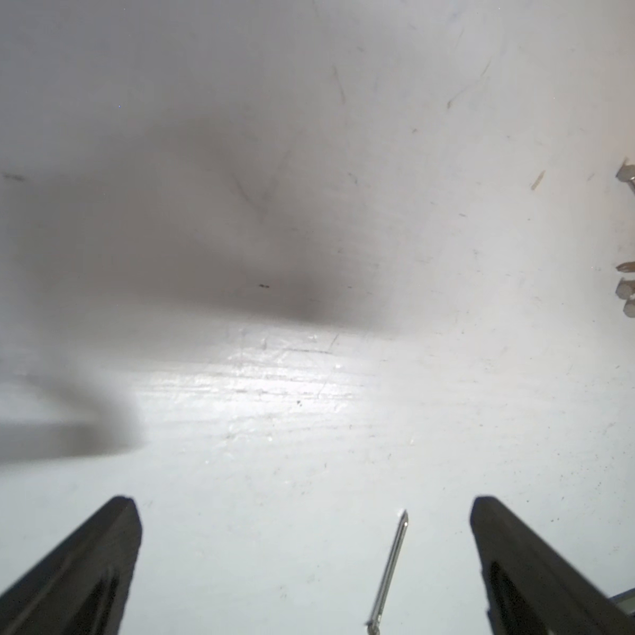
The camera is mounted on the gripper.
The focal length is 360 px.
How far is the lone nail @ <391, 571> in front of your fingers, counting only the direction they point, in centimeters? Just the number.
4.5
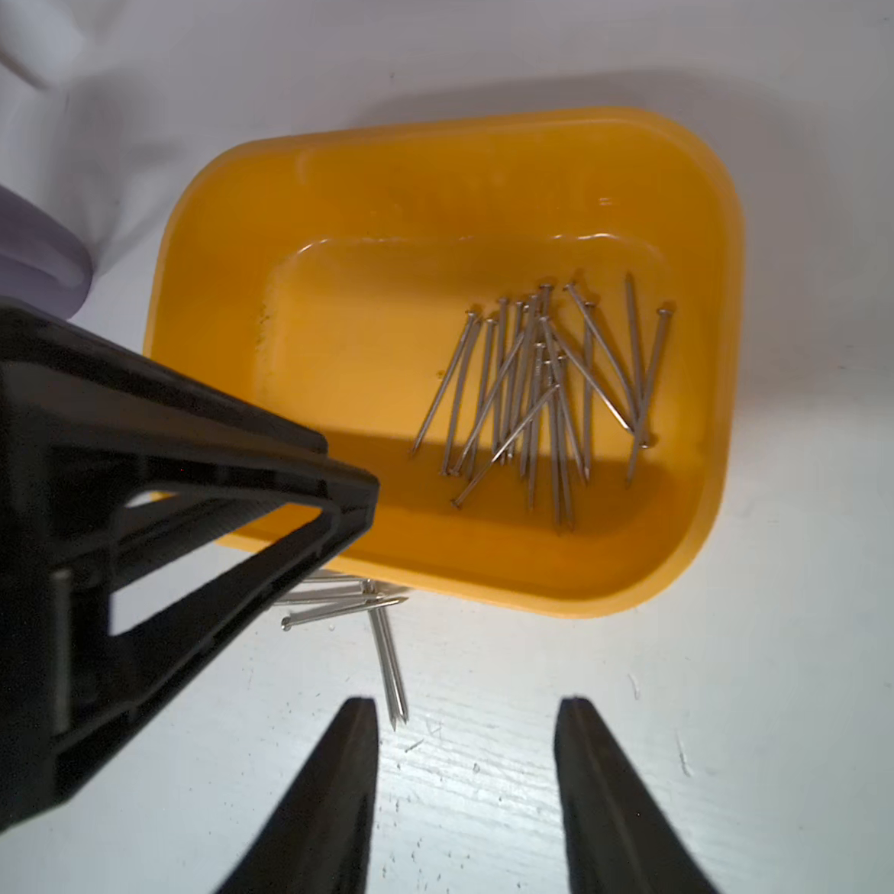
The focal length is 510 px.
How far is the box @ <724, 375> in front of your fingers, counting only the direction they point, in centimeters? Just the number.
8.9
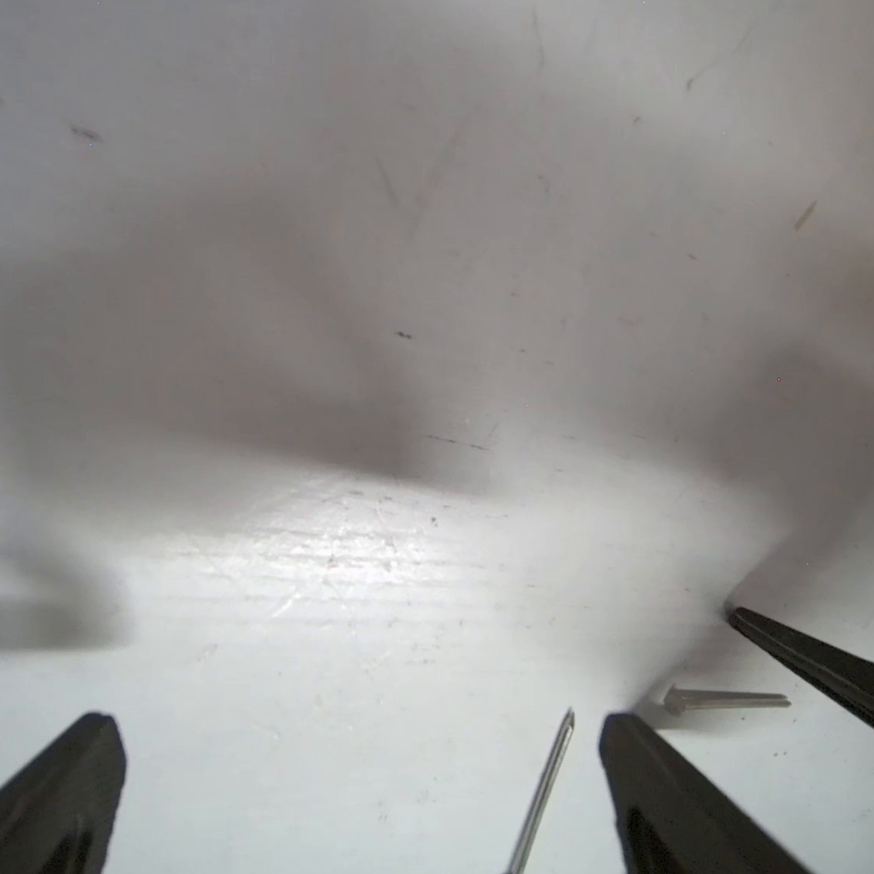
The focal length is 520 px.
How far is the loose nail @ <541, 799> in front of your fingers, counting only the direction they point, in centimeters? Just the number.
4.6
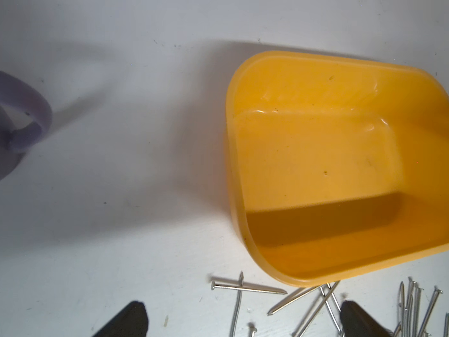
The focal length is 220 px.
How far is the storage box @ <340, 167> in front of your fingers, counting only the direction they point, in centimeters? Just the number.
16.7
